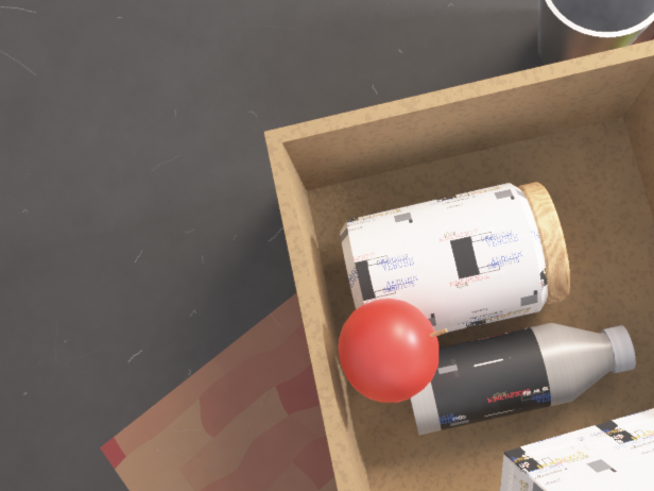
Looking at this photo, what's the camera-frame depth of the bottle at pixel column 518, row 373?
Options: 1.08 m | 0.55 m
0.55 m
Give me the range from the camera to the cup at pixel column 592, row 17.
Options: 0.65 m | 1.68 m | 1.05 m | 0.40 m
0.65 m
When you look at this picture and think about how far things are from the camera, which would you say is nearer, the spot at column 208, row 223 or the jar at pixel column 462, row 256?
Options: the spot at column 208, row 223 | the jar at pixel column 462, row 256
the jar at pixel column 462, row 256
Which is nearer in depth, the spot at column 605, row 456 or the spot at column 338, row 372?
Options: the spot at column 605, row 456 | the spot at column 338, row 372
the spot at column 605, row 456
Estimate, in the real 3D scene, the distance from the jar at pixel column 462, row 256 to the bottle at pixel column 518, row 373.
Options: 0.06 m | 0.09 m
0.09 m
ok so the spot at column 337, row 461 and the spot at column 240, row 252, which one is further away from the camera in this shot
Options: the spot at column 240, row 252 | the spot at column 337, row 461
the spot at column 240, row 252
